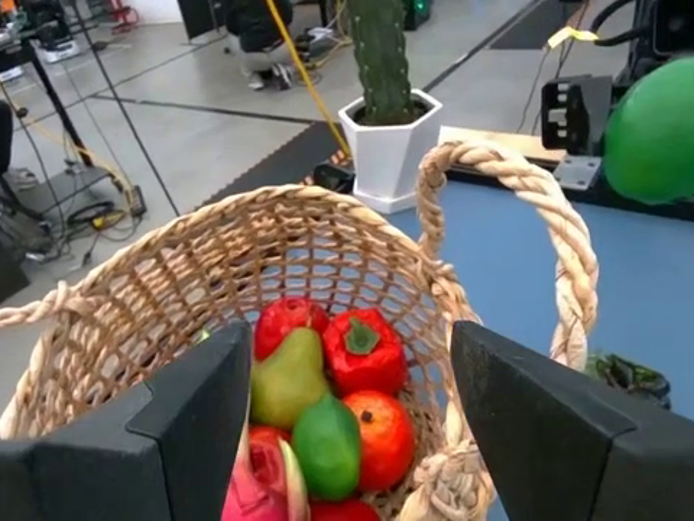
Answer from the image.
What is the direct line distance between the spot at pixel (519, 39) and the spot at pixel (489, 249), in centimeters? 392.0 centimeters.
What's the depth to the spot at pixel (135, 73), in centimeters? 485.8 centimeters.
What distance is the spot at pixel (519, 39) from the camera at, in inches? 153.5 inches.
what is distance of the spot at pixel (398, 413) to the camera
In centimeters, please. 37.0 centimeters.
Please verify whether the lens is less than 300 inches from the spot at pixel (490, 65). Yes.
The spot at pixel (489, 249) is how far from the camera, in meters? 0.613 meters.
